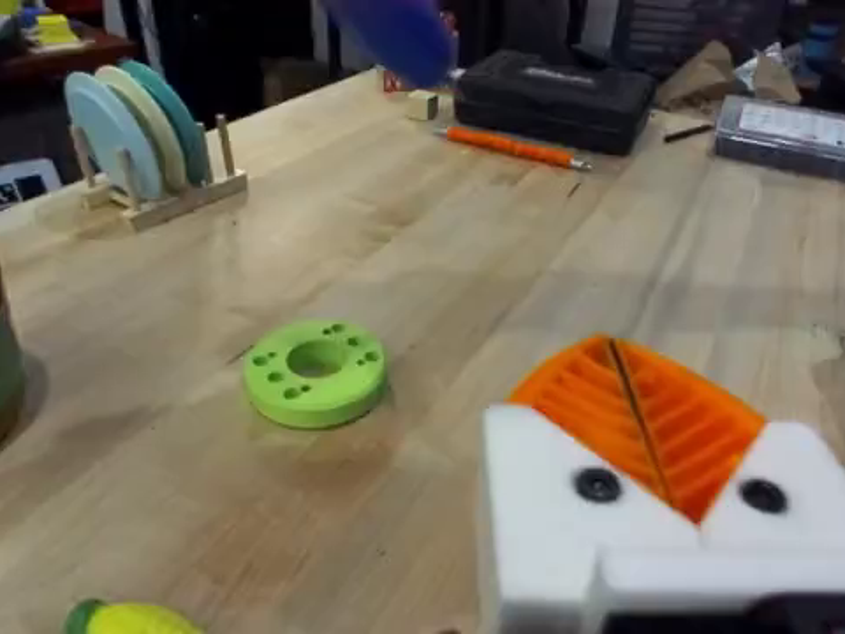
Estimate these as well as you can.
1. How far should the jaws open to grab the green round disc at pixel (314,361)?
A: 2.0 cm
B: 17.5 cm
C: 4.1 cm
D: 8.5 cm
D
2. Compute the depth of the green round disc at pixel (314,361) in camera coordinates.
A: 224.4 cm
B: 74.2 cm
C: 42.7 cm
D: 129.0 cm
C
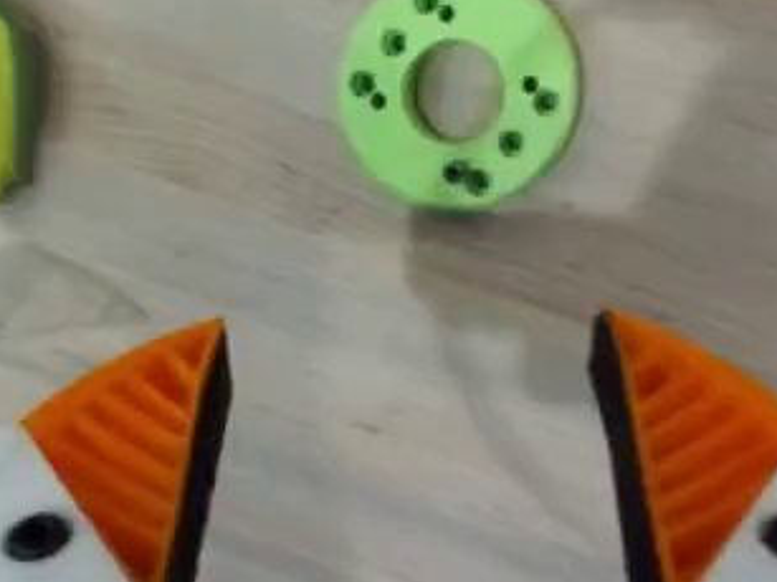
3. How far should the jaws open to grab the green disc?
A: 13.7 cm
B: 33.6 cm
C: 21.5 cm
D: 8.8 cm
D
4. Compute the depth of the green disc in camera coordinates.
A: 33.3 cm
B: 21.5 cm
A
